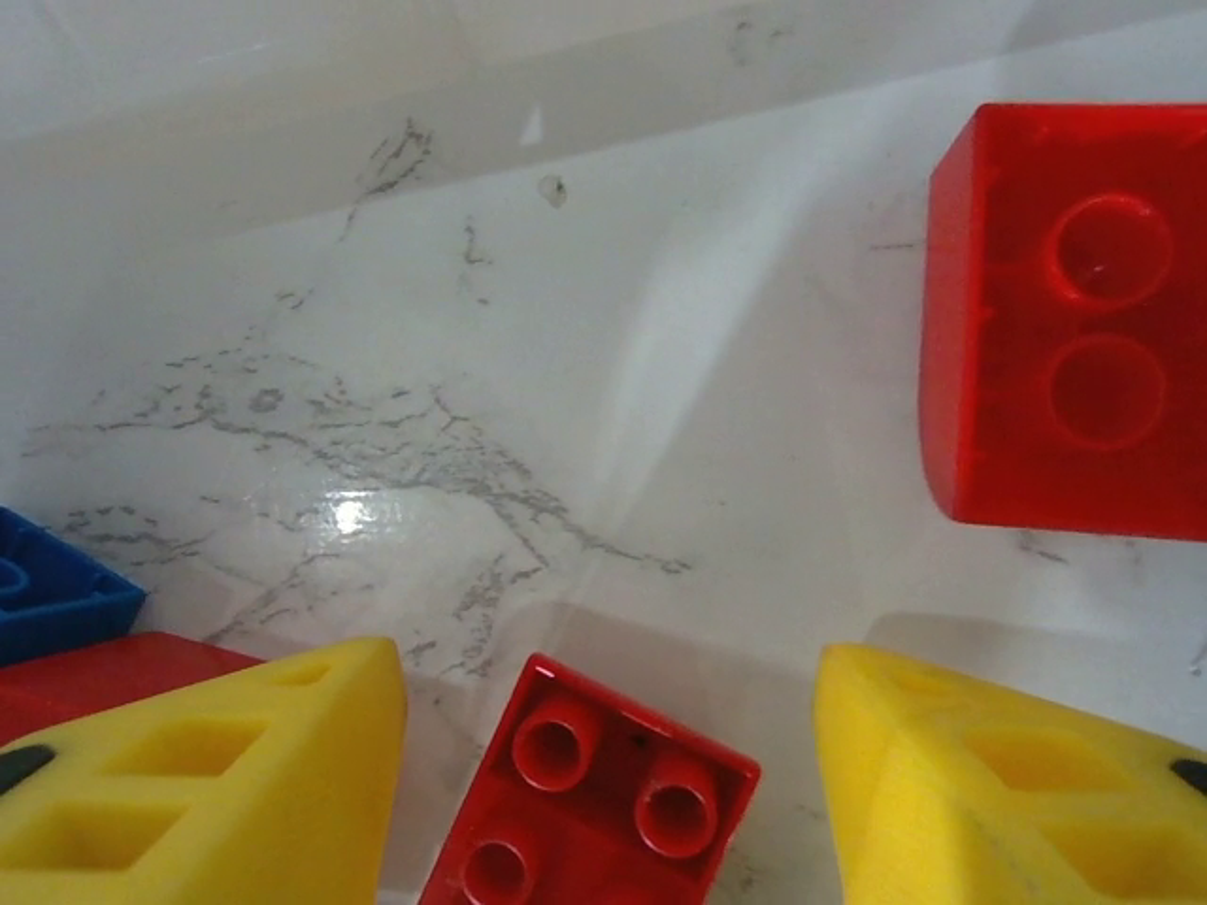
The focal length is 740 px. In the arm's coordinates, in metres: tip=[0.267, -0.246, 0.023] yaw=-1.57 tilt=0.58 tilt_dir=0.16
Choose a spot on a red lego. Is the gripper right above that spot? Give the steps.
Red lego: at (600, 802)
Spot straight below the gripper: (609, 677)
Gap right in the image ≈ -0.001 m
Gap up in the image ≈ -0.015 m
Image right, in the arm's axes = (cos(yaw), sin(yaw)) = (cos(-1.57), sin(-1.57)) = (0.001, -1.000)
Image up, in the arm's axes = (-sin(yaw), cos(yaw)) = (1.000, 0.001)
Move = gap right · image right + gap up · image up = -0.001 · (0.001, -1.000) + (-0.015) · (1.000, 0.001) = (-0.015, 0.001) m
Target = tip + move = (0.267, -0.246) + (-0.015, 0.001) = (0.252, -0.245) m
Length of the move = √((-0.015)² + 0.001²) = 0.015 m
Lined up (within 0.02 m)? 0.015 < 0.02, so yes
